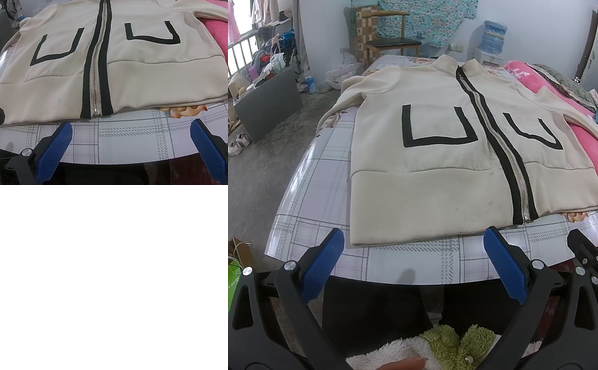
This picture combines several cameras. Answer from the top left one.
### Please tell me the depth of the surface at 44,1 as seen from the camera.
Around 1.48 m.

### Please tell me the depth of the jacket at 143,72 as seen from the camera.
Around 0.24 m.

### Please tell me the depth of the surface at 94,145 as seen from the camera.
Around 0.19 m.

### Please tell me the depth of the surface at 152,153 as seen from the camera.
Around 0.17 m.

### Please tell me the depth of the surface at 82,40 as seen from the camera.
Around 0.30 m.

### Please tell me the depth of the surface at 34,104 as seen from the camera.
Around 0.23 m.

